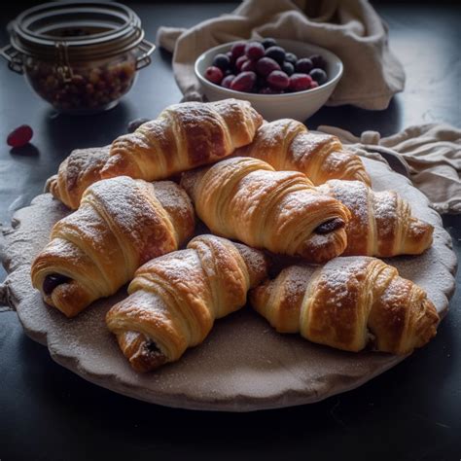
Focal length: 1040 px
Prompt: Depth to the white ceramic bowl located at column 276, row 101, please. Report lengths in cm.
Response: 87.9 centimetres from the camera.

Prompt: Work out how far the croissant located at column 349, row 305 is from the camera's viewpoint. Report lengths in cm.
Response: Somewhere near 65.2 centimetres.

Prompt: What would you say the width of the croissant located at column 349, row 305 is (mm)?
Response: It's about 58 millimetres across.

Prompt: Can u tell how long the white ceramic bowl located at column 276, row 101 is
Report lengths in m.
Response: Somewhere around 0.117 metres.

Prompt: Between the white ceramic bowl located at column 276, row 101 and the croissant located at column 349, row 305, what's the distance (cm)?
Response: Straight line: 27.8 centimetres.

